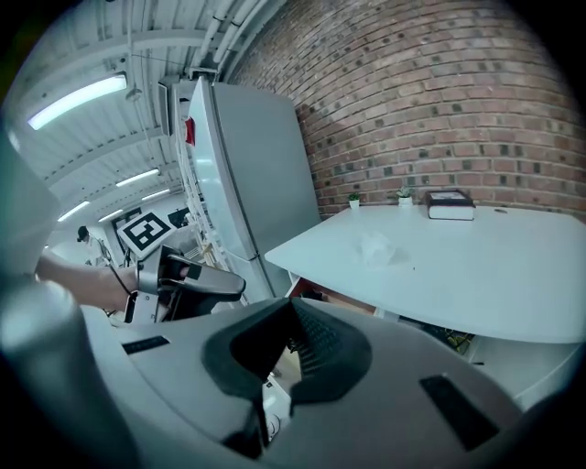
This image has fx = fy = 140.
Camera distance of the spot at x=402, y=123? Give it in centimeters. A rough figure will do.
I'd estimate 43 cm.
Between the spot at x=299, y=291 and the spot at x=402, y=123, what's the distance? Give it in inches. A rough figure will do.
33 in
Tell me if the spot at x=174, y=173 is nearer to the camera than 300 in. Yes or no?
yes
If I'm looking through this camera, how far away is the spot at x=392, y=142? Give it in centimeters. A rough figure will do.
Close to 50 cm.
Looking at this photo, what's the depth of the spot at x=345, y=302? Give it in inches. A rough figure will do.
It's about 17 in away.
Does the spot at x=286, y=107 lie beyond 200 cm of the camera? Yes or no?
no
